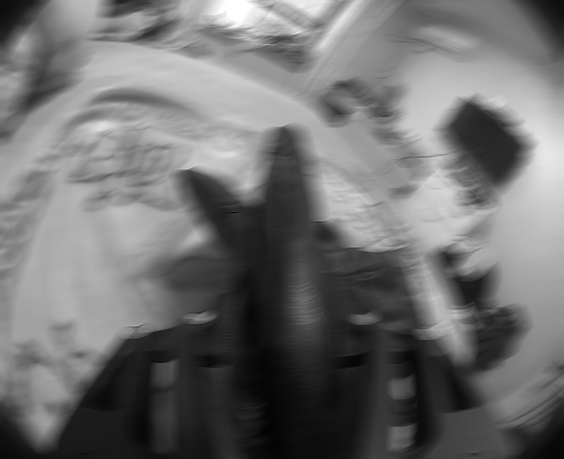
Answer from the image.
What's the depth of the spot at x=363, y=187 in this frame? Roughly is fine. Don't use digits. sixty-nine centimetres
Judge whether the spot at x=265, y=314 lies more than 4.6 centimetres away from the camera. yes
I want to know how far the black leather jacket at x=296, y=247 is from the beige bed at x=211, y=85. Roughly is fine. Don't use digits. ninety-four centimetres
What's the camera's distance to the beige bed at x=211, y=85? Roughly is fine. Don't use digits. seventy-five centimetres
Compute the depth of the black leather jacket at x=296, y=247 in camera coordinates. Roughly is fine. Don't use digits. ten centimetres
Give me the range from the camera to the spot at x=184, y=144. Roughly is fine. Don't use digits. thirty-eight centimetres
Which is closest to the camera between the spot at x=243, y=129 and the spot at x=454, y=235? the spot at x=243, y=129
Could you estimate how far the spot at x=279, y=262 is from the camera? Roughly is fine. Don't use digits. ten centimetres
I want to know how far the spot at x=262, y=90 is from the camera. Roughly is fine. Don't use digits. one hundred seven centimetres
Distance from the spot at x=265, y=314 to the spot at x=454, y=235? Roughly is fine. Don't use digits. one hundred fifty-six centimetres
